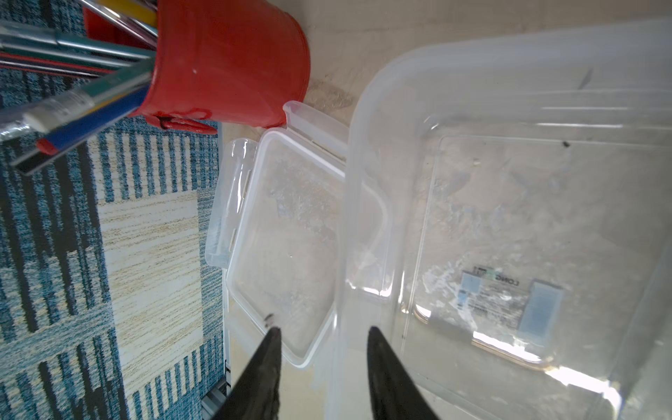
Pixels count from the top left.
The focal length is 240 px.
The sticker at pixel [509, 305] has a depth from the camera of 139 millimetres.
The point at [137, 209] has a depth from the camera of 289 millimetres.
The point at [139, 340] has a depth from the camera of 312 millimetres.
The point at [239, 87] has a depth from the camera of 156 millimetres.
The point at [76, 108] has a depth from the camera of 100 millimetres.
